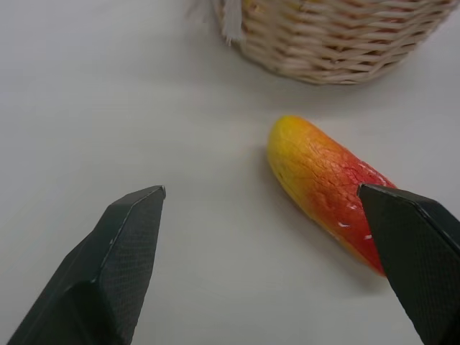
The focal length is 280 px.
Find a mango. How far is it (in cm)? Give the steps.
Location: (326, 187)
Endpoints: (313, 220), (361, 160)
Size in pixels = √((361 - 313)² + (220 - 160)²) = 77 px
Physical size ≈ 4.7 cm
Distance = focal length × physical size / size in pixels = 280 × 4.7 / 77 = 17.1 cm
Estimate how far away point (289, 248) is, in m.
0.172
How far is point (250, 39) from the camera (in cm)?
22.9
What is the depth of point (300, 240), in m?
0.175
